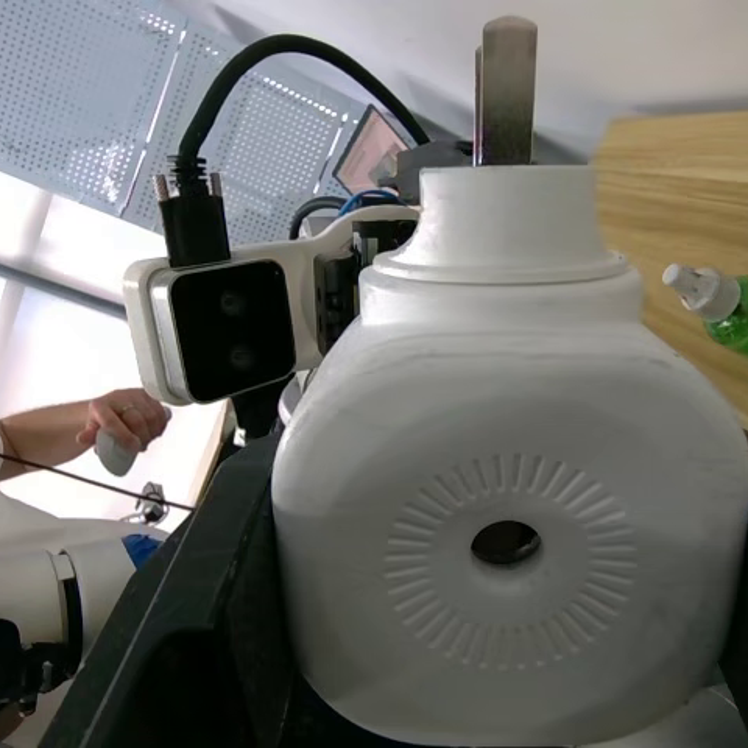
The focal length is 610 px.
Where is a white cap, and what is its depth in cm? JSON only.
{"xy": [709, 292], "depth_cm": 33.5}
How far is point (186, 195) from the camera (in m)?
0.18
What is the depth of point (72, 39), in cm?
104.8
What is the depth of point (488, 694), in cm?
7.6
